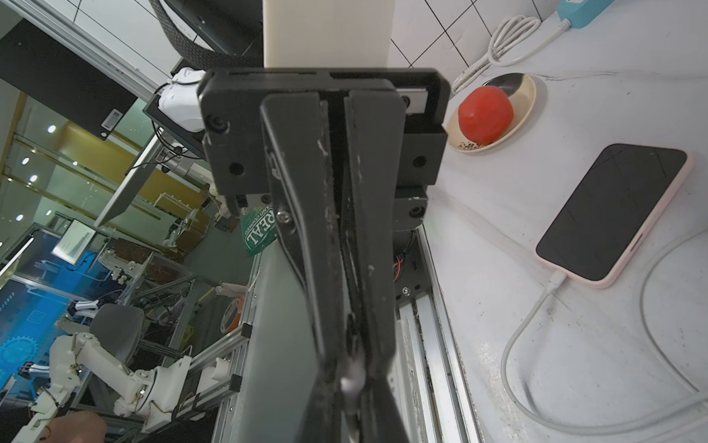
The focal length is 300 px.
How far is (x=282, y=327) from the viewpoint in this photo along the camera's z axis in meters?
0.673

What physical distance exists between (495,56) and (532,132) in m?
0.218

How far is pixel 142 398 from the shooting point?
812mm

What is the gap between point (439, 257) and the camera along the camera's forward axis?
456 mm

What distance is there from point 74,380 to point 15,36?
0.718 meters

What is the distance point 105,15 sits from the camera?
53.9cm

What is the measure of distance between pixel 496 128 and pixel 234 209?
1.448ft

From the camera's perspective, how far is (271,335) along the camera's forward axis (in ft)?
2.267

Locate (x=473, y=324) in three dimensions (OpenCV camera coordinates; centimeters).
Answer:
(14.3, 11.5, 37.2)

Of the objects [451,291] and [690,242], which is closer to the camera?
[690,242]

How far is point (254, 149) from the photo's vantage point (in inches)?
4.42

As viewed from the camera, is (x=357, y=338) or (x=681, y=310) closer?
(x=357, y=338)

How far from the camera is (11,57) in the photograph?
0.601 meters

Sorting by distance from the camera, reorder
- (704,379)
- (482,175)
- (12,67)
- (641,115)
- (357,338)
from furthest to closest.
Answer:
(12,67)
(482,175)
(641,115)
(704,379)
(357,338)

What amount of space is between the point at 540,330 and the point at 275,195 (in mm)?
324

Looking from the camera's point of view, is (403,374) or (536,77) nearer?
(403,374)

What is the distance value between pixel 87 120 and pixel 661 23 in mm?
1085

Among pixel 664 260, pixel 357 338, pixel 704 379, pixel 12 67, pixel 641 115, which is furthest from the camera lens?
pixel 12 67

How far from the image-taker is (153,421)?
82.2cm

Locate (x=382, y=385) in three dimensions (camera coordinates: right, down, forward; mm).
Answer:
(7, 40, 82)

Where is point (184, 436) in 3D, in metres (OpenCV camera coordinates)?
(-0.444, 0.522, 0.808)

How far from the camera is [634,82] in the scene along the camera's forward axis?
362 millimetres

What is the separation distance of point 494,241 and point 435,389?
188 millimetres
